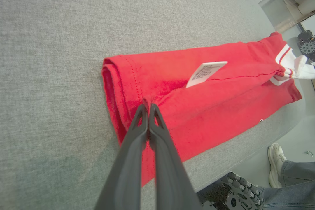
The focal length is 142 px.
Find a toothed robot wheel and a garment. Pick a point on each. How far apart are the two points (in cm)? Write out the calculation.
Toothed robot wheel: at (237, 193), depth ≈ 41.6 cm
Garment: at (204, 96), depth ≈ 14.7 cm
Offset in the image plane ≈ 36.0 cm
Depth offset = 41.6 - 14.7 = 26.9 cm
Total distance = √(offset in the image plane² + depth offset²) = √(36.0² + 26.9²) = 44.9 cm
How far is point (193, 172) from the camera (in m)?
0.165
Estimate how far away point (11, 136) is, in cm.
9.5
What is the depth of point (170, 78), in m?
0.146
